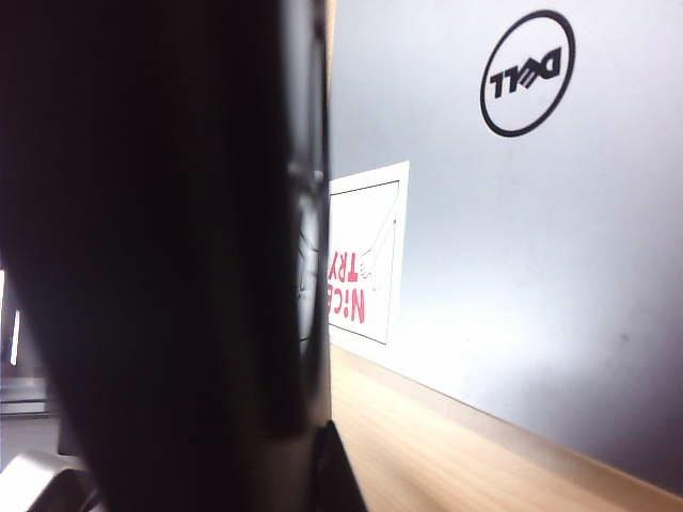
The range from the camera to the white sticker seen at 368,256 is 24cm.
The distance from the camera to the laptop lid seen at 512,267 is 16cm.
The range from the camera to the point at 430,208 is 20cm.
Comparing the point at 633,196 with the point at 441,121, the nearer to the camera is the point at 633,196.
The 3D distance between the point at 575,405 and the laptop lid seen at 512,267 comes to 5cm.
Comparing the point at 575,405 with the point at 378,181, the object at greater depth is the point at 378,181.
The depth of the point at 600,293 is 13cm.
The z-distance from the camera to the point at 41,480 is 17cm.
